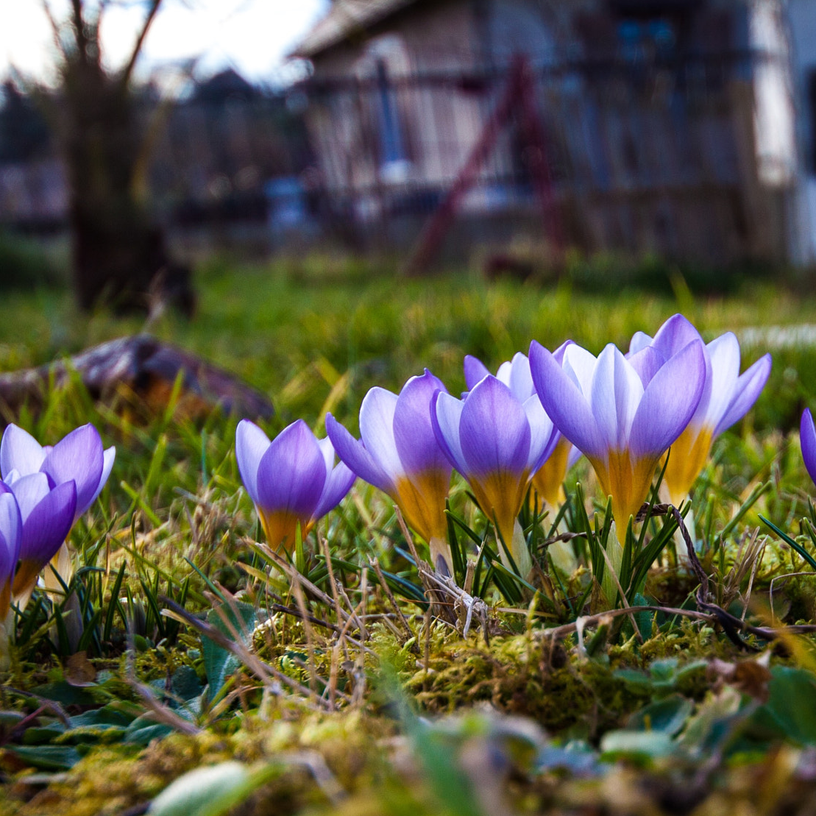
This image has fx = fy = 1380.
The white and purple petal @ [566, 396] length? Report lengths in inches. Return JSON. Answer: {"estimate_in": 1.6}
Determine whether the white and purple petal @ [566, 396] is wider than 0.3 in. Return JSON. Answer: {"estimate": true}
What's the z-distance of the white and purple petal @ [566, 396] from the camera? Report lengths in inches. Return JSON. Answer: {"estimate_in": 17.3}
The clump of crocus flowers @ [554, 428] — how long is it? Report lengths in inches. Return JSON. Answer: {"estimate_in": 6.9}
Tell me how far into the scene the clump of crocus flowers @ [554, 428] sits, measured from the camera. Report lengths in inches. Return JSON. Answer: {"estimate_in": 18.3}
